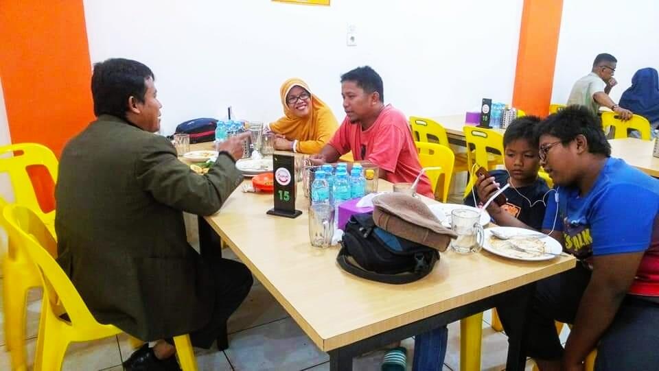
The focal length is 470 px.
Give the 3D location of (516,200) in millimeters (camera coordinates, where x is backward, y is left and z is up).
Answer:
(-1830, -731, -59)

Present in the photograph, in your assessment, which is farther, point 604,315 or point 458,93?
point 458,93

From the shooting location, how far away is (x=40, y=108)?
2.69 meters

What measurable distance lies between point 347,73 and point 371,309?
4.93 feet

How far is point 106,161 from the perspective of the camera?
1376 mm

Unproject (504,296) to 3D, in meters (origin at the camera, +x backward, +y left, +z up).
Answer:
(-1.23, -0.46, -0.29)

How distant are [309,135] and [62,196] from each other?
160 cm

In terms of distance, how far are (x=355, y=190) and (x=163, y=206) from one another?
636 millimetres

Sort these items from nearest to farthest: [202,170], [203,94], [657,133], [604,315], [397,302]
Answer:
[397,302] → [604,315] → [202,170] → [657,133] → [203,94]

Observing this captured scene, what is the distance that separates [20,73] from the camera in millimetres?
2596

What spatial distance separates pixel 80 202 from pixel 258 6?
2.40 meters

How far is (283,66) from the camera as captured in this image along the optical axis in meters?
3.61

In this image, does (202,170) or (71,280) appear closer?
(71,280)

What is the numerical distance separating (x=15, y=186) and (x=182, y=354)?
4.70ft

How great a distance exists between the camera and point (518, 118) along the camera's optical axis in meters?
1.85

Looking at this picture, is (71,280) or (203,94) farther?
(203,94)

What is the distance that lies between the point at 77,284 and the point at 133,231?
29cm

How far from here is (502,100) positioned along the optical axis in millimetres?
4895

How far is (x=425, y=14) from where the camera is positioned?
13.6 ft

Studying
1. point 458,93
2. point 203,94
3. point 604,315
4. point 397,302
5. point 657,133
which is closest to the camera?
point 397,302

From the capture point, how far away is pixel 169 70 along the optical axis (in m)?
3.19

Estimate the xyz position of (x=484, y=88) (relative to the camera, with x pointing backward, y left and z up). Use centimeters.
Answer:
(-474, -157, 98)

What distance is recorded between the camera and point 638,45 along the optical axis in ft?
19.3
